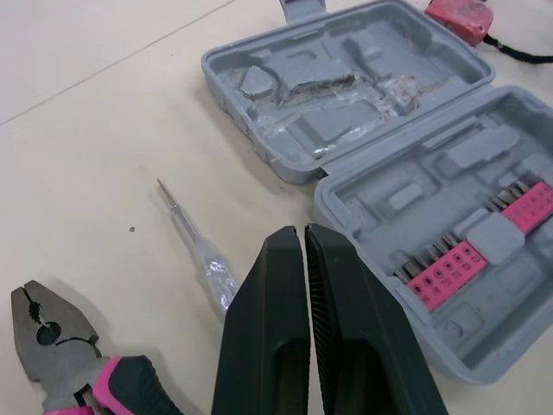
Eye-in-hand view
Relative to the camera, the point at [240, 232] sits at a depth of 19.2 cm.
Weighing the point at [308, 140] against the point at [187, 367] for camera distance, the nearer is the point at [187, 367].
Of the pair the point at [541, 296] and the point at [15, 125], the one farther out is the point at [15, 125].
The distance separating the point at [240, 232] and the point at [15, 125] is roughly 16.8 cm.
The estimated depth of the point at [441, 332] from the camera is 16.8 cm.
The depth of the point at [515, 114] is 24.6 cm.
